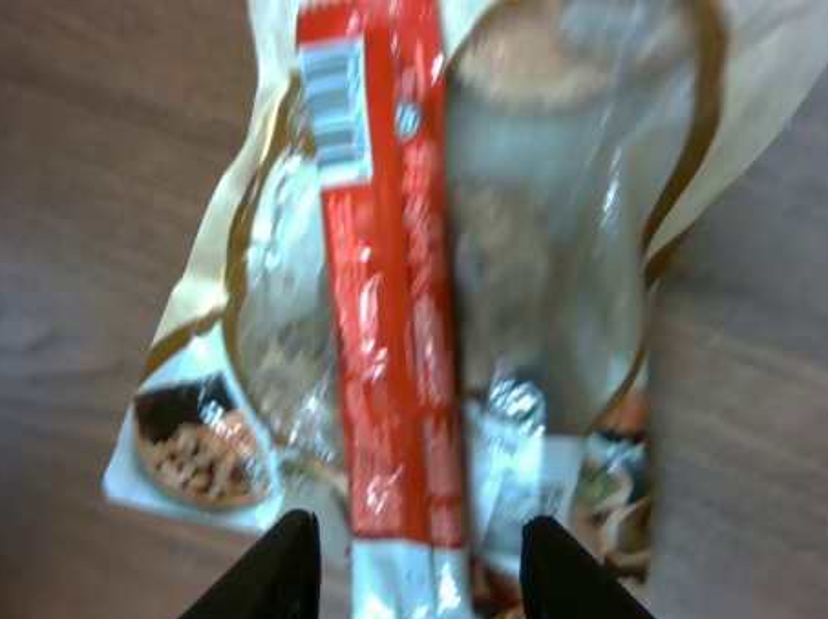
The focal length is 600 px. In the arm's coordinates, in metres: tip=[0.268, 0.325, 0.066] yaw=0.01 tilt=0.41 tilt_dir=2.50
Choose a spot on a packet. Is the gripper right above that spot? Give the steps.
Packet: at (620, 101)
Going straight down, the gripper lands at: (483, 455)
Gap right in the image ≈ 0.024 m
Gap up in the image ≈ 0.074 m
Image right, in the arm's axes = (cos(yaw), sin(yaw)) = (cos(0.01), sin(0.01)) = (1.000, 0.010)
Image up, in the arm's axes = (-sin(yaw), cos(yaw)) = (-0.010, 1.000)
Move = gap right · image right + gap up · image up = 0.024 · (1.000, 0.010) + 0.074 · (-0.010, 1.000) = (0.023, 0.074) m
Target = tip + move = (0.268, 0.325) + (0.023, 0.074) = (0.291, 0.399) m
Length of the move = √(0.023² + 0.074²) = 0.077 m
Lined up (within 0.02 m)? 0.077 ≥ 0.02, so no
